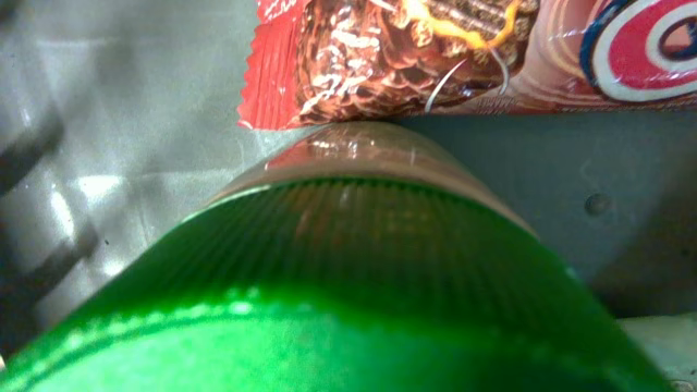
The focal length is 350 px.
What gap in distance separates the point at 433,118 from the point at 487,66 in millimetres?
22

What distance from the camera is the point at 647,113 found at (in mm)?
93

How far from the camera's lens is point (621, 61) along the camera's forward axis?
7.3cm

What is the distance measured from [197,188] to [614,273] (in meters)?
0.128

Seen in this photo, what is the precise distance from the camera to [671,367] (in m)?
0.095

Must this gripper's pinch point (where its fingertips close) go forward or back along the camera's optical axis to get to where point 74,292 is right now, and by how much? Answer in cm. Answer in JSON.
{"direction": "forward", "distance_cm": 2.3}

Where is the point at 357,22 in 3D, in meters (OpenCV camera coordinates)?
(0.001, -0.037, 0.076)

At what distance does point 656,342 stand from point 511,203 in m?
0.056

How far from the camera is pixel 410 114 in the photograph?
0.283 feet

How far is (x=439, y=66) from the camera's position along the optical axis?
7.6 cm

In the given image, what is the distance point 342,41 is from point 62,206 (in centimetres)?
10.1

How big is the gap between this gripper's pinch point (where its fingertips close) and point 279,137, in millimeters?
54

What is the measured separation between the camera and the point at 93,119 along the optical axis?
0.101 m

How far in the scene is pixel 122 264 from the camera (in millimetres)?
115

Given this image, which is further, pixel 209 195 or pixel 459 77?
pixel 209 195

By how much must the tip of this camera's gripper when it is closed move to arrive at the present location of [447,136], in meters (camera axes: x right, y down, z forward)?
(0.027, -0.050, 0.002)

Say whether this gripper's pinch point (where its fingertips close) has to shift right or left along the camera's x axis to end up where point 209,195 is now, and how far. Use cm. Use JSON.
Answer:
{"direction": "left", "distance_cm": 4.2}

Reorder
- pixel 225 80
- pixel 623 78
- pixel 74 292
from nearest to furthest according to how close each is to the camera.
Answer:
1. pixel 623 78
2. pixel 225 80
3. pixel 74 292

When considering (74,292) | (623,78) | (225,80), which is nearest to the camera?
(623,78)

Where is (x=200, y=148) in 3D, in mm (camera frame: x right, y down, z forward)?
(-43, -14, 102)

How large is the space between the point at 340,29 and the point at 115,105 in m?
0.069

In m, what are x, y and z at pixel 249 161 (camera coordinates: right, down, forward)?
(-0.029, -0.010, 0.102)

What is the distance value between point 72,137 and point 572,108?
0.444ft

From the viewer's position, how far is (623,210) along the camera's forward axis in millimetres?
100

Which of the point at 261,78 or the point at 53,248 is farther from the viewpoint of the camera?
the point at 53,248

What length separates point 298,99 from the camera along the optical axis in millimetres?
84
